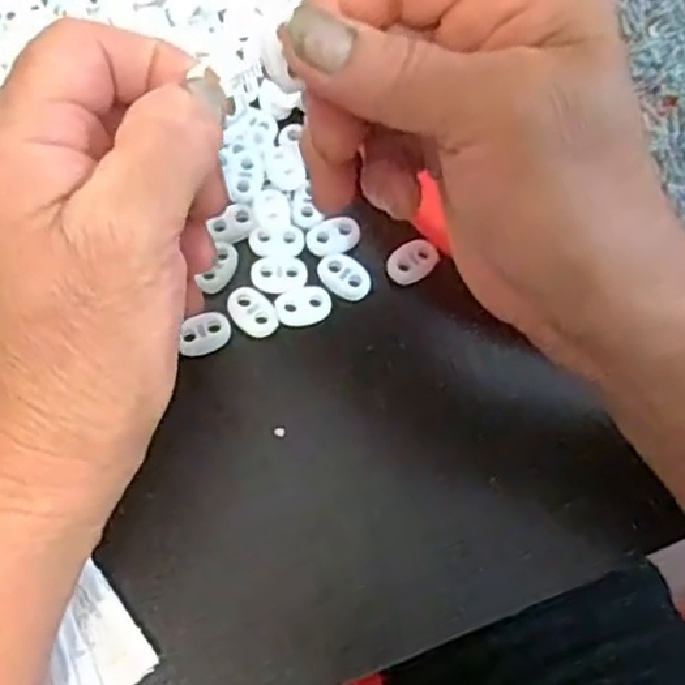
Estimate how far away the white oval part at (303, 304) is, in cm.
31.9
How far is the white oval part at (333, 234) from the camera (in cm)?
32.8
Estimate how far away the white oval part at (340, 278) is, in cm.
32.4
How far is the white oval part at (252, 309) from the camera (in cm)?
31.7
